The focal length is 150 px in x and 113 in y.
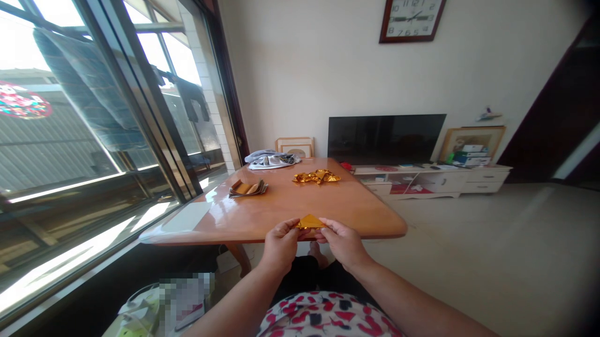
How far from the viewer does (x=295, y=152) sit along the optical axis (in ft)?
6.543

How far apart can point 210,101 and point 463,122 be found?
2.850m

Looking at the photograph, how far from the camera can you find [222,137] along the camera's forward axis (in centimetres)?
171.6

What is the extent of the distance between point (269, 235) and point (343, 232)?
163 mm

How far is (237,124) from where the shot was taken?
62.95 inches

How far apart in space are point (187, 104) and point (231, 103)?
158.0cm

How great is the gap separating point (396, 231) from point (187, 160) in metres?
1.148

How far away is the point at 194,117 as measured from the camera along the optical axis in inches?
98.46

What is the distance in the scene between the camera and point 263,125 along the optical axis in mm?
1928

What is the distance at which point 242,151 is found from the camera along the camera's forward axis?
67.72 inches

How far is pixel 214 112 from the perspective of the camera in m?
1.566

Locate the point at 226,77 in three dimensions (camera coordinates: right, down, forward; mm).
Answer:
(-677, -1143, 1357)

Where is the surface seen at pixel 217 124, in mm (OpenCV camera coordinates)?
(-906, -694, 1613)

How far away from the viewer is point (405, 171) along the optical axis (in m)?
1.736

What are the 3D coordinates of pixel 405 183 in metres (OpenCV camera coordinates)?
(1.357, 0.187, 1.945)

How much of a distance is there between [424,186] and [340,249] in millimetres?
2227

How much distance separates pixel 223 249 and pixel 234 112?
1.685 metres

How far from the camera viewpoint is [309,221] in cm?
38.9
